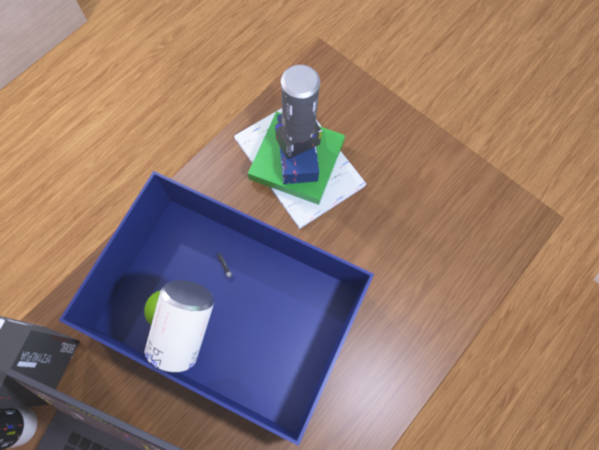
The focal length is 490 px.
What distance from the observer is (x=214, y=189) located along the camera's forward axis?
2.924 ft

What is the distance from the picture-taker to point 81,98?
1878mm

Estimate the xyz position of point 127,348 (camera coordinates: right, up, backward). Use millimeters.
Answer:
(-265, -190, -751)

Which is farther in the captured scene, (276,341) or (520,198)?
(520,198)

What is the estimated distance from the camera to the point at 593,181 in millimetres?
1817

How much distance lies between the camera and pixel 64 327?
80.9 cm

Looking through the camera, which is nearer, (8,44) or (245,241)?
(245,241)

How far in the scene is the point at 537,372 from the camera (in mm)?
1598

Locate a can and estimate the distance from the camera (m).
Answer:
(299, 102), 0.666 m

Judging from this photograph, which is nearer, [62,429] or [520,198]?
[62,429]

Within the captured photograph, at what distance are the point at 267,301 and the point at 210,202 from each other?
196 millimetres

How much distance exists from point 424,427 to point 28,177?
161.9 cm

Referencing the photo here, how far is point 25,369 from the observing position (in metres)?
0.67

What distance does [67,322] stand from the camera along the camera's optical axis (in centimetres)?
69.4

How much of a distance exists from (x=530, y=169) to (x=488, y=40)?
1.921 feet

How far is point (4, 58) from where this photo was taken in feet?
5.92

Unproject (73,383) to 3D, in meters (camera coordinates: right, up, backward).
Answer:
(-0.362, -0.254, -0.781)

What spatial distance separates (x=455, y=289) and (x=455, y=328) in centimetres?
6.5
